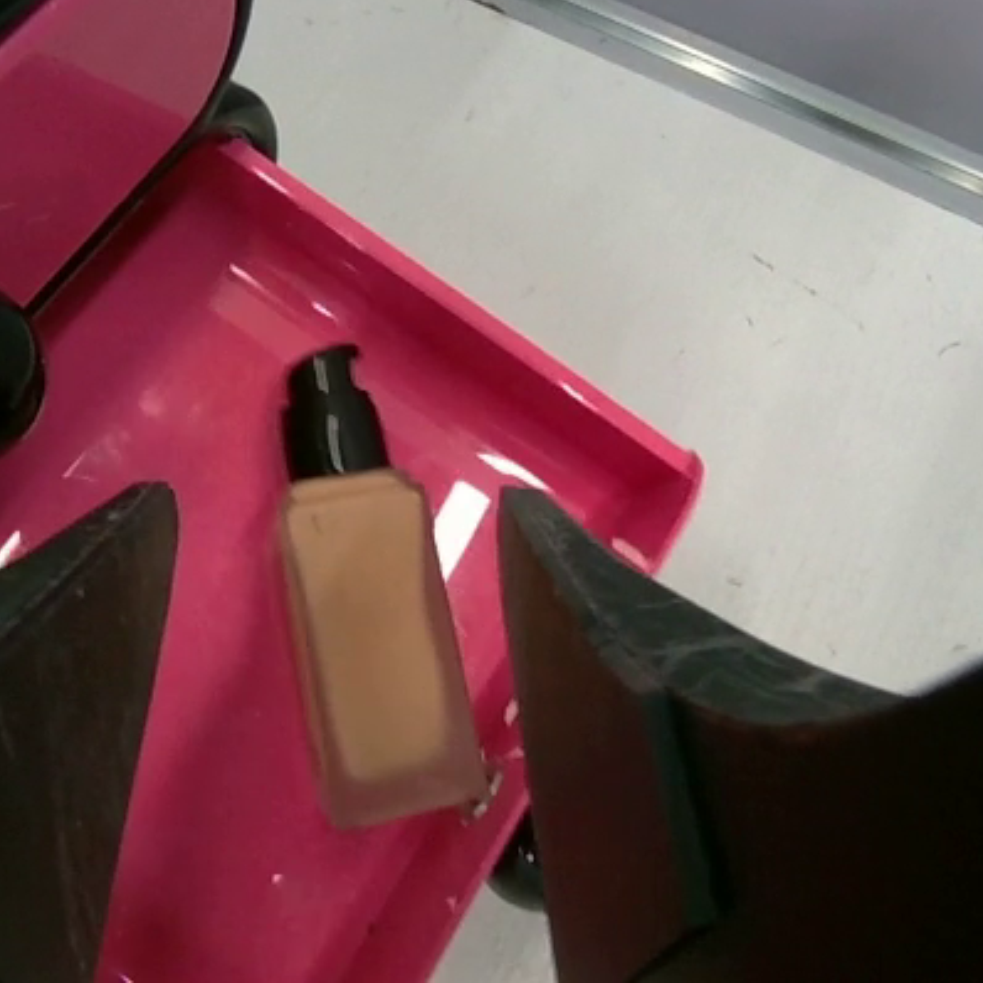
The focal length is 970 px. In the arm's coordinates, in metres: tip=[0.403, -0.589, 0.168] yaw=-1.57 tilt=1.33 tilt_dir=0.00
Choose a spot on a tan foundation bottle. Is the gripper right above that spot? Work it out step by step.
Tan foundation bottle: at (393, 737)
Where the gripper would land: (336, 606)
Offset right in the image: about 0.013 m
Offset up in the image: about -0.026 m
Image right, in the arm's axes = (cos(yaw), sin(yaw)) = (cos(-1.57), sin(-1.57)) = (0.001, -1.000)
Image up, in the arm's axes = (-sin(yaw), cos(yaw)) = (1.000, 0.001)
Move = offset right * image right + offset up * image up = 0.013 * (0.001, -1.000) + (-0.026) * (1.000, 0.001) = (-0.026, -0.013) m
Goal = tip + move = (0.403, -0.589) + (-0.026, -0.013) = (0.377, -0.602) m
Distance to move = sqrt((-0.026)^2 + (-0.013)^2) = 0.029 m
Lined up (within 0.02 m)? 0.029 >= 0.02, so no
